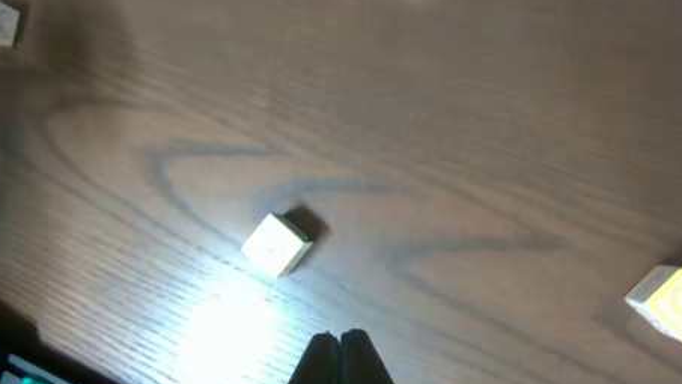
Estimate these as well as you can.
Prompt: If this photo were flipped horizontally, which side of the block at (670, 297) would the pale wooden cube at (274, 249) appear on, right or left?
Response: Right

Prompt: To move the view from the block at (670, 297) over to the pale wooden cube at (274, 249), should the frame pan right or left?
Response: Left

